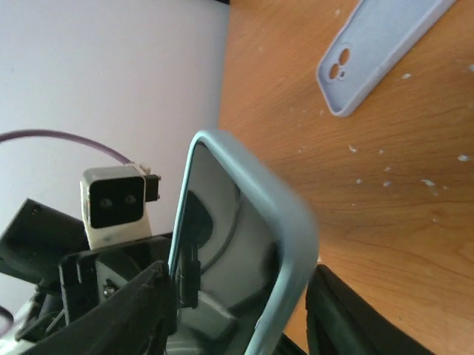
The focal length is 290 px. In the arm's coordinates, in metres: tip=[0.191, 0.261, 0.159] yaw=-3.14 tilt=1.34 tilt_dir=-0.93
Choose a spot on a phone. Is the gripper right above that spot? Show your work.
Phone: at (244, 222)
Where the gripper would land: (244, 274)
Error right in the image ≈ 0.009 m
Error up in the image ≈ 0.015 m
Image right, in the arm's axes = (cos(yaw), sin(yaw)) = (cos(-3.14), sin(-3.14)) = (-1.000, -0.002)
Image up, in the arm's axes = (-sin(yaw), cos(yaw)) = (0.002, -1.000)
Move = error right × image right + error up × image up = 0.009 × (-1.000, -0.002) + 0.015 × (0.002, -1.000) = (-0.009, -0.015) m
New position = tip + move = (0.191, 0.261) + (-0.009, -0.015) = (0.182, 0.246) m
Distance to move = √((-0.009)² + (-0.015)²) = 0.017 m
Lined up (within 0.02 m)? 0.017 < 0.02, so yes
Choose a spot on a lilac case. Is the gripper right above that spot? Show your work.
Lilac case: at (385, 52)
Where the gripper would land: (244, 274)
Error right in the image ≈ -0.028 m (measured in the arm's xy plane; from this camera angle, the point appears right of the landing spot)
Error up in the image ≈ 0.180 m
Image right, in the arm's axes = (cos(yaw), sin(yaw)) = (cos(-3.14), sin(-3.14)) = (-1.000, -0.002)
Image up, in the arm's axes = (-sin(yaw), cos(yaw)) = (0.002, -1.000)
Move = error right × image right + error up × image up = -0.028 × (-1.000, -0.002) + 0.180 × (0.002, -1.000) = (0.028, -0.180) m
New position = tip + move = (0.191, 0.261) + (0.028, -0.180) = (0.219, 0.081) m
Distance to move = √(0.028² + (-0.180)²) = 0.182 m
Lined up (within 0.02 m)? 0.182 ≥ 0.02, so no
